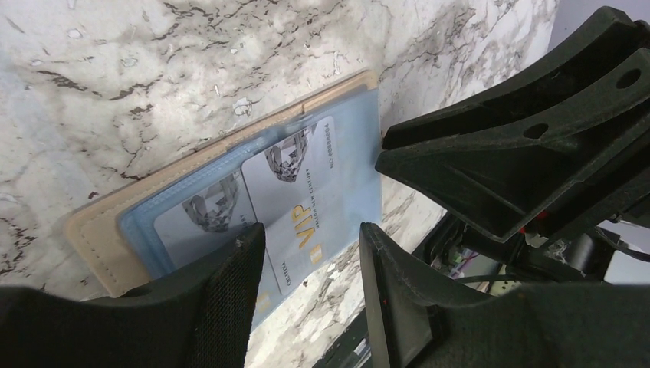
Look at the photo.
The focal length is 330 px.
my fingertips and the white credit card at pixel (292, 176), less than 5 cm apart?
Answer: Yep
